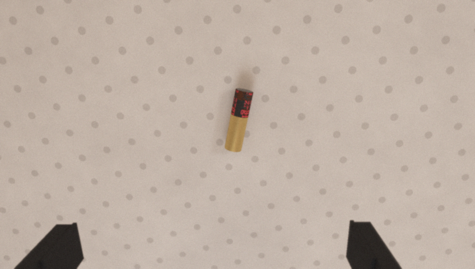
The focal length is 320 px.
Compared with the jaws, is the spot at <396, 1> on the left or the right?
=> right
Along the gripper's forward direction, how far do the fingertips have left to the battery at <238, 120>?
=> ~15 cm
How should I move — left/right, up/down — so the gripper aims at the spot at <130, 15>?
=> 8 cm left, then 8 cm up
